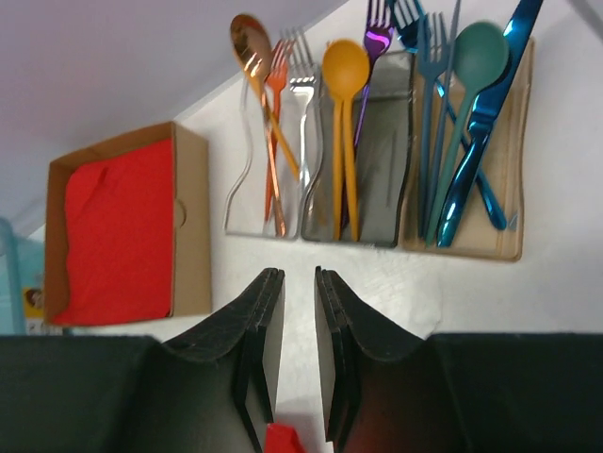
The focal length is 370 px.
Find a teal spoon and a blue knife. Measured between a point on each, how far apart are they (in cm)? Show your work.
Teal spoon: pixel (480, 46), depth ≈ 26.0 cm
Blue knife: pixel (488, 103), depth ≈ 26.9 cm
Difference across the image ≈ 3.9 cm
Depth difference = 26.9 − 26.0 = 0.9 cm
Straight-line distance = √(difference across the image² + depth difference²) = √(3.9² + 0.9²) = 4.0 cm
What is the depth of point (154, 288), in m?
0.394
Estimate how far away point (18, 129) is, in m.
0.404
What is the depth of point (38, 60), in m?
0.337
